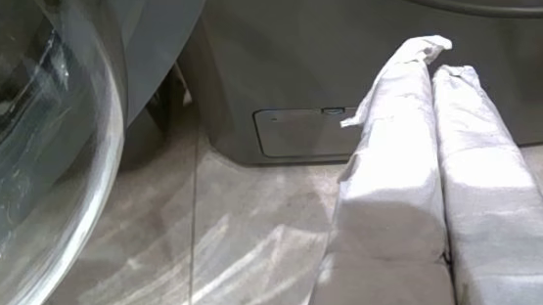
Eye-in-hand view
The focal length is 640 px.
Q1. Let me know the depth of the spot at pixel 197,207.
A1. About 76.2 cm.

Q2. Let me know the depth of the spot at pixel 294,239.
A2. About 73.4 cm.

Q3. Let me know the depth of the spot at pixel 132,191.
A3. About 77.9 cm.

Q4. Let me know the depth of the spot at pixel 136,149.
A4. About 75.8 cm.

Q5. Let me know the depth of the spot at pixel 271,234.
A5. About 73.9 cm.

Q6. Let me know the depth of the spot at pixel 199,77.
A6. About 60.5 cm.

